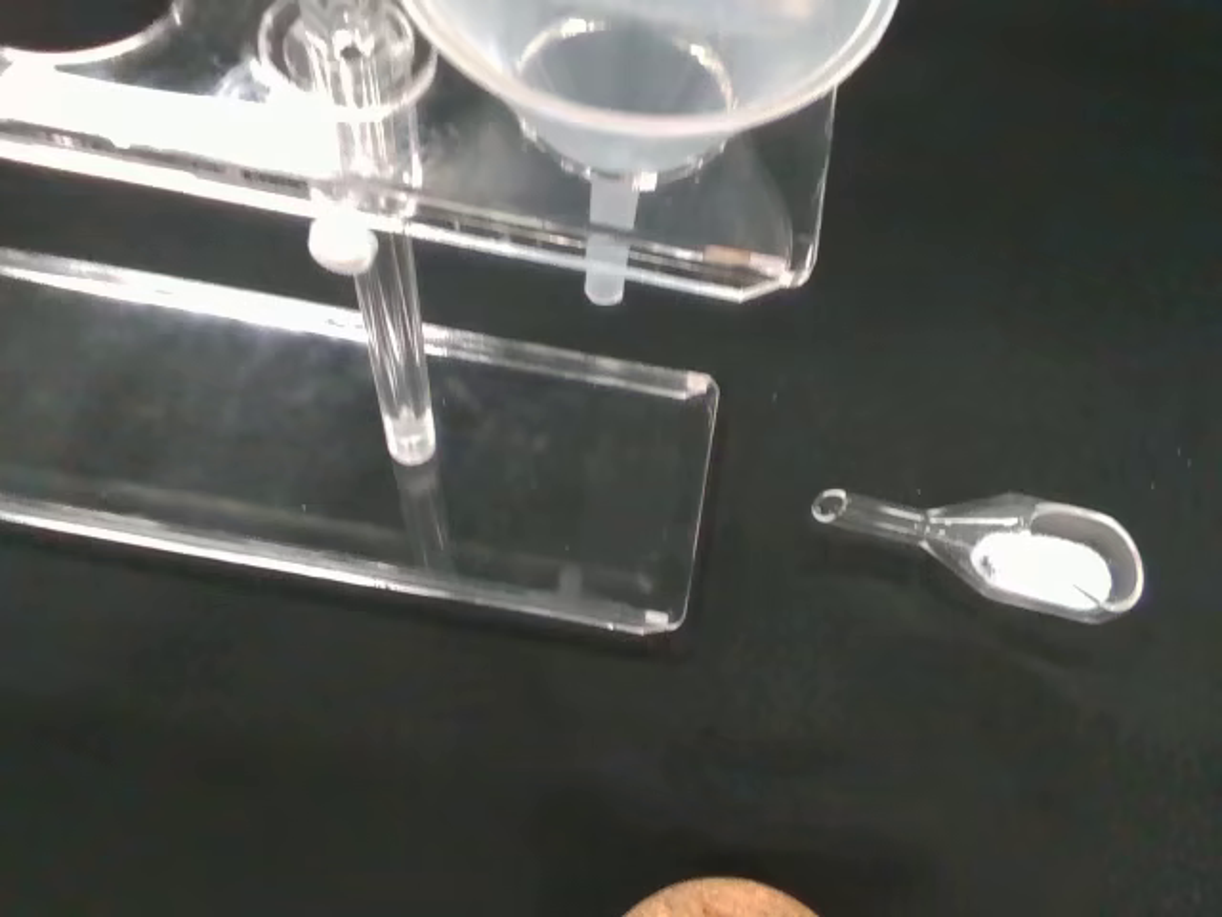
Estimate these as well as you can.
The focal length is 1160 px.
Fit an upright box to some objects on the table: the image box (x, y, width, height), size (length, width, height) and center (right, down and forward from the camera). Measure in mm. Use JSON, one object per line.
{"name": "glass weighing scoop", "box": [811, 489, 333, 134], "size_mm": [105, 32, 21], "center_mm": [121, 28, 382]}

